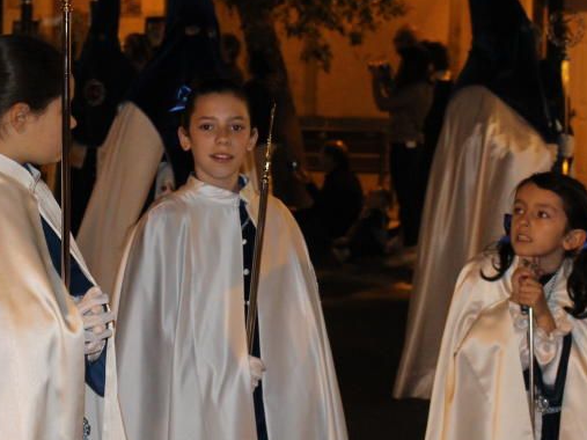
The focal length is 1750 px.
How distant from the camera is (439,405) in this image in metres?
5.42

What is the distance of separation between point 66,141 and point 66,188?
0.62 ft

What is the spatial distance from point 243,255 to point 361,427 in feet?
12.9

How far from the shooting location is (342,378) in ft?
34.6

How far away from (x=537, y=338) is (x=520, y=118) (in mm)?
4718

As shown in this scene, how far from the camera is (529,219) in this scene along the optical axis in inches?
208

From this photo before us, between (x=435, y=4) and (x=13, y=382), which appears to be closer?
(x=13, y=382)

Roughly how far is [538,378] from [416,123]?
423 inches

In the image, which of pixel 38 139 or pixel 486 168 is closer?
pixel 38 139

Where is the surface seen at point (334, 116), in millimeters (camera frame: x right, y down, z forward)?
(560, -1433, 24225)

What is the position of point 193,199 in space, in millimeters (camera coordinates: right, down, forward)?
(-305, -62, 5346)

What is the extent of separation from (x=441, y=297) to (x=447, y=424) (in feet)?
15.4

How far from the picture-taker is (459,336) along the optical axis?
212 inches

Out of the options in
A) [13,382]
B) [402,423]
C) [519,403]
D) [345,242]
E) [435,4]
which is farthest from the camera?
[435,4]

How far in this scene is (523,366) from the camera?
209 inches

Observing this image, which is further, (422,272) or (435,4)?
(435,4)

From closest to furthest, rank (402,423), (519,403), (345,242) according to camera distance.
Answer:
(519,403), (402,423), (345,242)

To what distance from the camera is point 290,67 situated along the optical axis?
24494mm

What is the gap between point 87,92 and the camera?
12223mm

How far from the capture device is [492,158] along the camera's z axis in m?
9.88

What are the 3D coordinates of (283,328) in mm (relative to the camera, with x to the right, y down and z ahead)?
(-32, 330, 5340)

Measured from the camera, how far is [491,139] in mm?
9888

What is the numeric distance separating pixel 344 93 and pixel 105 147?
14513 millimetres
